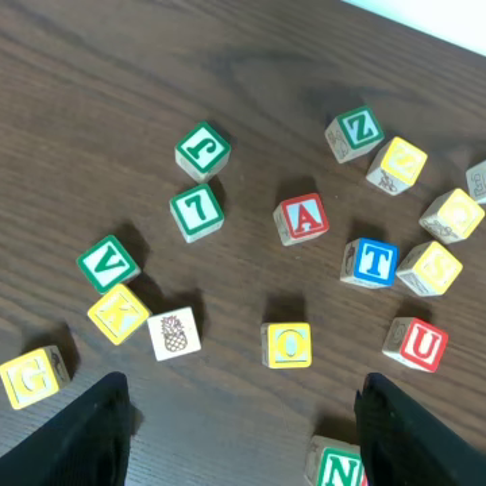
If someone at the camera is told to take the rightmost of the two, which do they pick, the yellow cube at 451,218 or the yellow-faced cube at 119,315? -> the yellow cube
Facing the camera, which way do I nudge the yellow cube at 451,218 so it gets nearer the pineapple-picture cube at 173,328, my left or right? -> right
